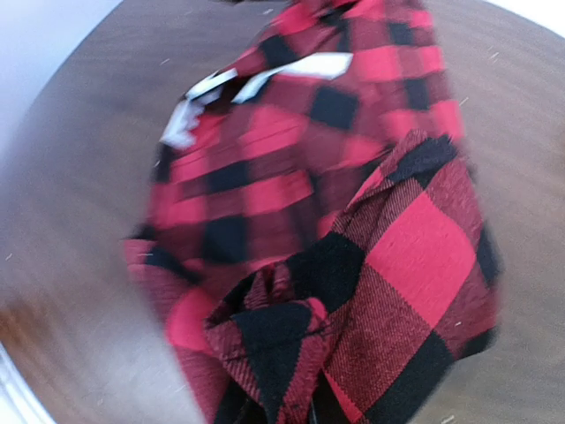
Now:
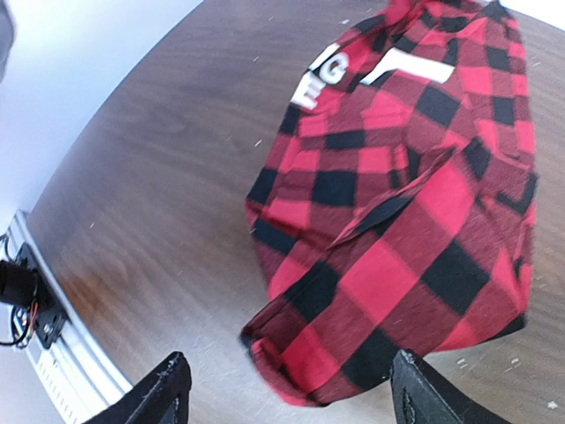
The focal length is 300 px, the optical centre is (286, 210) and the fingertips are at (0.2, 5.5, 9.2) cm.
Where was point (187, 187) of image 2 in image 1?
[87, 218]
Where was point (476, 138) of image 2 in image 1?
[393, 137]
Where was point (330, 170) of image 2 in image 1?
[218, 218]
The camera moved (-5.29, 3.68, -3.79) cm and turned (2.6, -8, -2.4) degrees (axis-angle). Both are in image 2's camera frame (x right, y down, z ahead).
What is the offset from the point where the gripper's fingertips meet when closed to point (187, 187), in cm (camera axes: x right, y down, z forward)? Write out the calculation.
In image 1: (87, 218)
Lens distortion: too large to triangulate
Estimated depth ≈ 31.7 cm
Right of the camera ≈ -10.9 cm
Down from the camera ≈ -2.5 cm
From the fingertips = (right, down, depth) - fingertips = (-10.9, -2.5, 31.7) - (0.2, 5.5, 9.2) = (-11.1, -8.0, 22.5) cm
Would closing now pinch that exact spot? no
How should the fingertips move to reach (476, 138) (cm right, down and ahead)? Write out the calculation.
In image 1: (393, 137)
Lens distortion: too large to triangulate
Estimated depth ≈ 23.1 cm
Right of the camera ≈ 17.3 cm
Down from the camera ≈ -6.6 cm
From the fingertips = (right, down, depth) - fingertips = (17.3, -6.6, 23.1) - (0.2, 5.5, 9.2) = (17.1, -12.1, 13.9) cm
Would closing now pinch that exact spot? no
